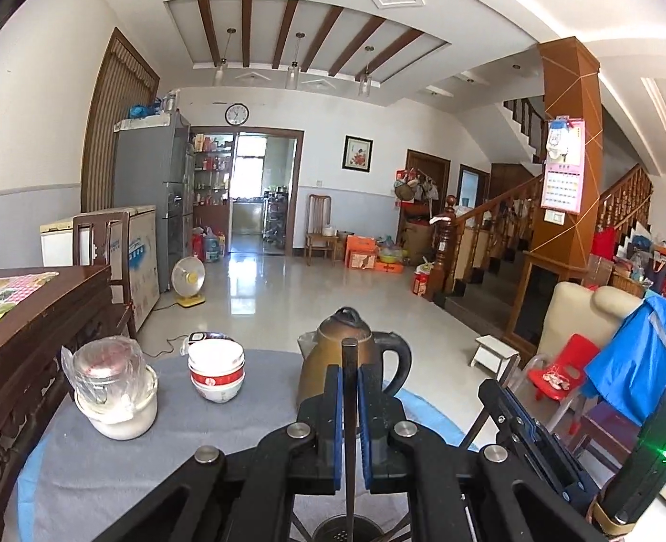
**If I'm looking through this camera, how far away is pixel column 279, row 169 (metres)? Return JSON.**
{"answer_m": 4.598}

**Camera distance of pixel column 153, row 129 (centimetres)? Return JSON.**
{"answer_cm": 217.7}

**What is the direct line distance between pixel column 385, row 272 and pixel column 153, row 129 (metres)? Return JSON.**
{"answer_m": 3.589}

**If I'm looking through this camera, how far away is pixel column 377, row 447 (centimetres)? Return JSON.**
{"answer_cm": 6.9}

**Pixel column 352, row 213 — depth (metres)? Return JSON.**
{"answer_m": 4.871}

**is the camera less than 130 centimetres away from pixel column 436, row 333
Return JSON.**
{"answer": false}

